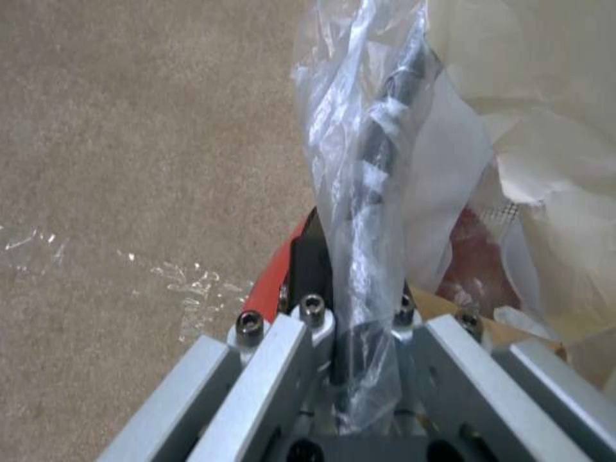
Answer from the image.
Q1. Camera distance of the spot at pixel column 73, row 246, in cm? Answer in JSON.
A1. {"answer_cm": 42.2}

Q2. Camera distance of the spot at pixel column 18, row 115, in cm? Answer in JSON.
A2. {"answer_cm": 45.8}

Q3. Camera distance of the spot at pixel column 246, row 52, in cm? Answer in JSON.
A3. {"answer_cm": 66.2}

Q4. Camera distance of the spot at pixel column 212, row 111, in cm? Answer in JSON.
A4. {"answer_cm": 57.9}

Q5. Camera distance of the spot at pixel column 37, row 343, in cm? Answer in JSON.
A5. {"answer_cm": 37.2}

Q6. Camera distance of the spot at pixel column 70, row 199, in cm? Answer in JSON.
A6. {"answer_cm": 44.2}

